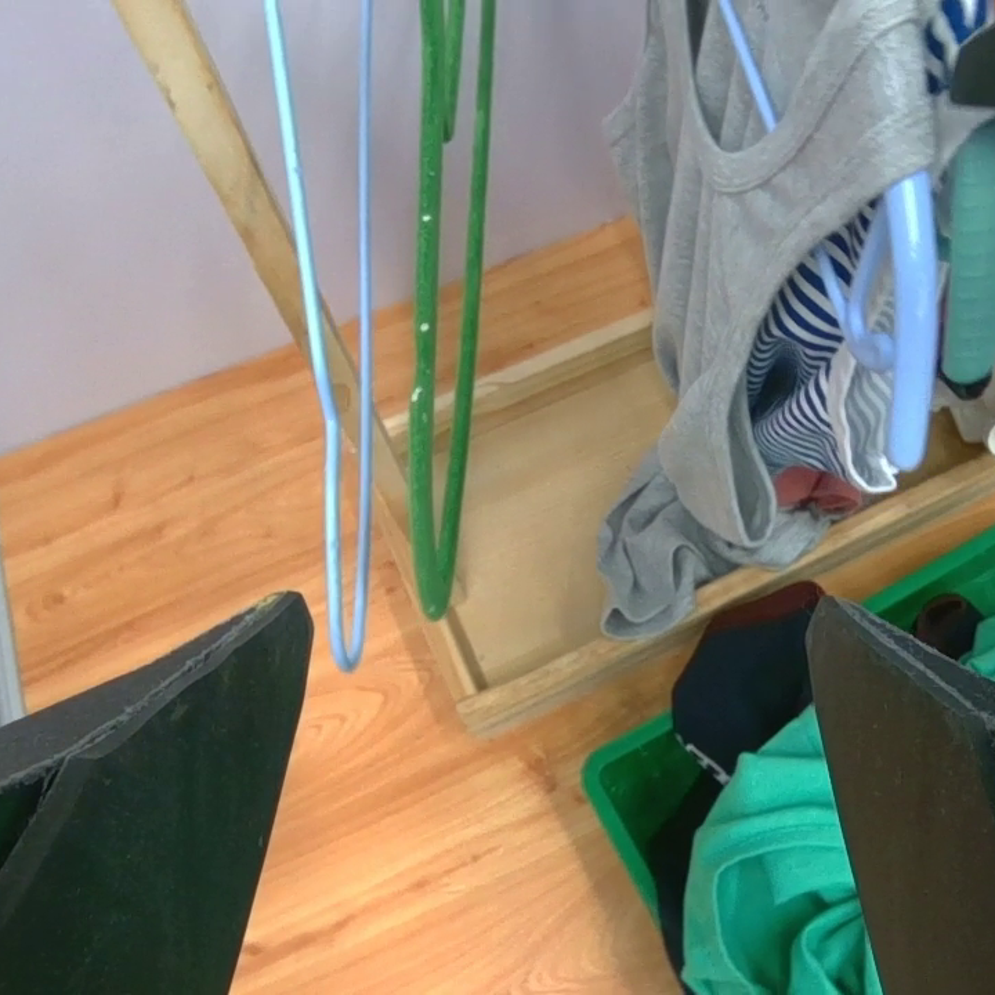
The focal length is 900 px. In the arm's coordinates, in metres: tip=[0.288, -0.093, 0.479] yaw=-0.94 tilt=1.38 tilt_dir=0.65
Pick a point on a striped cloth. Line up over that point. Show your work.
Striped cloth: at (818, 398)
Spot straight below the gripper: (624, 896)
Offset right in the picture: about 0.084 m
Offset up in the picture: about 0.148 m
Picture right, in the arm's axes = (cos(yaw), sin(yaw)) = (cos(-0.94), sin(-0.94)) = (0.590, -0.808)
Picture up, in the arm's axes = (-sin(yaw), cos(yaw)) = (0.808, 0.590)
Move = offset right * picture right + offset up * picture up = 0.084 * (0.590, -0.808) + 0.148 * (0.808, 0.590) = (0.169, 0.019) m
Goal = tip + move = (0.288, -0.093) + (0.169, 0.019) = (0.457, -0.074) m
Length of the move = sqrt(0.169^2 + 0.019^2) = 0.170 m
Lined up to begin with (within 0.02 m)? 0.170 >= 0.02, so no
